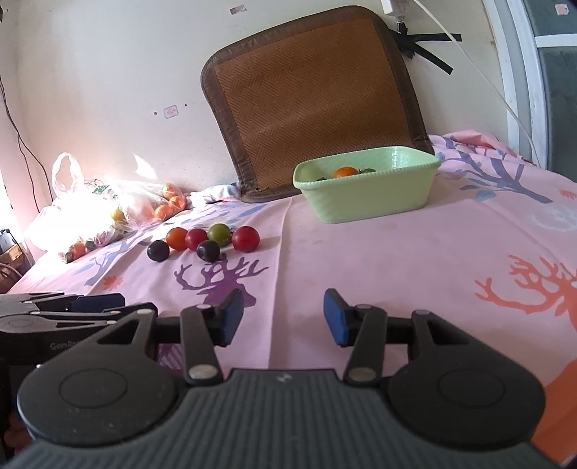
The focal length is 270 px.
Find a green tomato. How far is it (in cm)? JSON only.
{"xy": [219, 233], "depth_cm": 29.8}
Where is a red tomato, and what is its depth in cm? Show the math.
Pixel: (175, 236)
Opposite edges: (175, 250), (177, 227)
Size in pixels = √((177 - 175)² + (250 - 227)²) = 23 px
Actual size ≈ 2.9 cm
Distance from the camera = focal length × actual size / size in pixels = 270 × 2.9 / 23 = 34.0 cm
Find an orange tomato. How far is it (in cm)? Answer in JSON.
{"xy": [177, 201], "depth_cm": 52.8}
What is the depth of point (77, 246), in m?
0.419
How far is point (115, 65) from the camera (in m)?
0.442
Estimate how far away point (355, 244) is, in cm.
23.8
